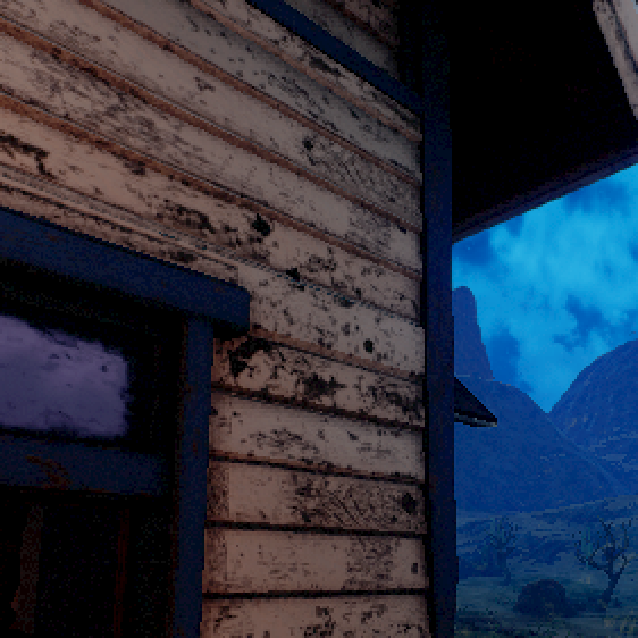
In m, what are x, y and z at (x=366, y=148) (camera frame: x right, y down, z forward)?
(0.22, -0.66, 3.10)

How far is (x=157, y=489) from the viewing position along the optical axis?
6.78 ft

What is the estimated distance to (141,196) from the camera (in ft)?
7.90

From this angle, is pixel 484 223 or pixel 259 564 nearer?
pixel 259 564

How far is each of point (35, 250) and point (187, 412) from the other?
0.54 meters

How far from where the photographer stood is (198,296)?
2255 millimetres

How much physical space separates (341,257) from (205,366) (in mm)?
861

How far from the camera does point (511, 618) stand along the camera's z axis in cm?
3751

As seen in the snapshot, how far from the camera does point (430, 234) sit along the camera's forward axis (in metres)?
3.20

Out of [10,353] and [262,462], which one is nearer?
[262,462]

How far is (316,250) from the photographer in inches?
110

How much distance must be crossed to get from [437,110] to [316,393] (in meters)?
1.58

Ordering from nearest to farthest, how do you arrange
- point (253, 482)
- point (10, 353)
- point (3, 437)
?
point (3, 437) → point (253, 482) → point (10, 353)

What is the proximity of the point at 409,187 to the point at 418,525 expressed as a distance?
1.45 metres

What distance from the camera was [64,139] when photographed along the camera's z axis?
2310mm

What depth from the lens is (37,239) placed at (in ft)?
6.60

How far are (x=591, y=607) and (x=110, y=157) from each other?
51.1 m

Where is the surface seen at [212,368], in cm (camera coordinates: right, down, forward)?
(-32, 17, 236)

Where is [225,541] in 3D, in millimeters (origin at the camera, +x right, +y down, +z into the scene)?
(-279, 687, 2224)

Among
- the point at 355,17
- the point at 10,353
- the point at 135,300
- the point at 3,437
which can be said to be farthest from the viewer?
the point at 10,353

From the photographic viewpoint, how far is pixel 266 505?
234cm

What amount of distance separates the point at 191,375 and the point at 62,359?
4308 mm
